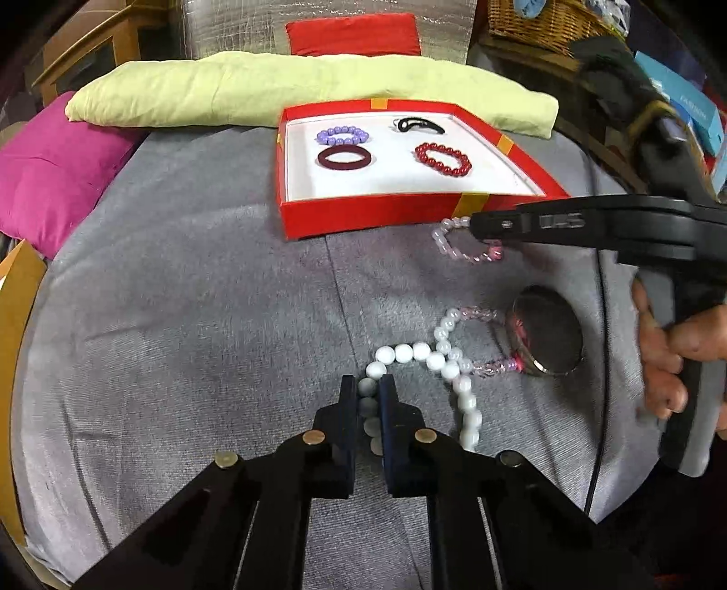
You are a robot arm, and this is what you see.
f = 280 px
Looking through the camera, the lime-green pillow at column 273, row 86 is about 270 millimeters away.
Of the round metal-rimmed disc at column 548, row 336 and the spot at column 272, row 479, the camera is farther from the round metal-rimmed disc at column 548, row 336.
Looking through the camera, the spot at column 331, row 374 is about 134 millimeters away.
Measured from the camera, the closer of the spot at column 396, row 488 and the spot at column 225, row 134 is the spot at column 396, row 488.
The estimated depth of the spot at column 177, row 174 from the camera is 250 millimeters.
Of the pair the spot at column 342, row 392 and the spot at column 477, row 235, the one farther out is the spot at column 477, row 235.
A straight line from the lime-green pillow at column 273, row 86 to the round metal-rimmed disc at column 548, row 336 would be 415 millimeters long.
